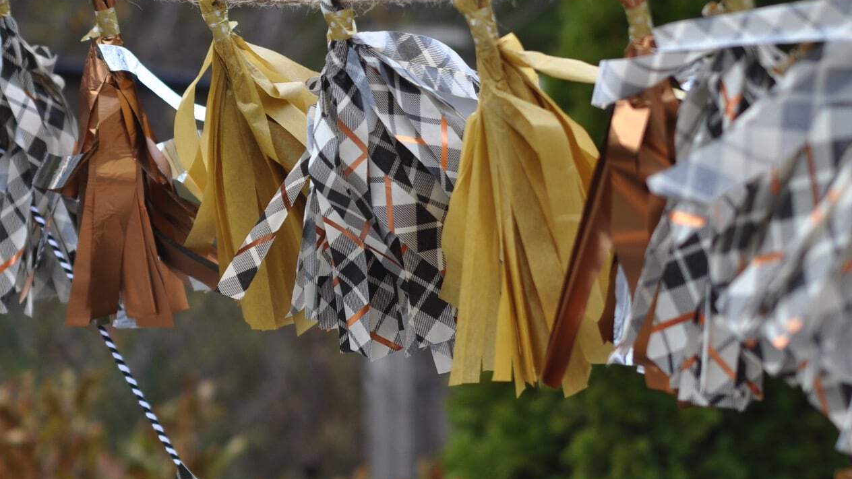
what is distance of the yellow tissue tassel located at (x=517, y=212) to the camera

40.6 inches

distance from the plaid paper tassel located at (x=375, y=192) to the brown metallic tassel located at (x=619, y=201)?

7.2 inches

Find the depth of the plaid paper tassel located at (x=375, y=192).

41.7 inches

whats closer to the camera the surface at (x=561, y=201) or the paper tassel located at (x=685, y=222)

the paper tassel located at (x=685, y=222)

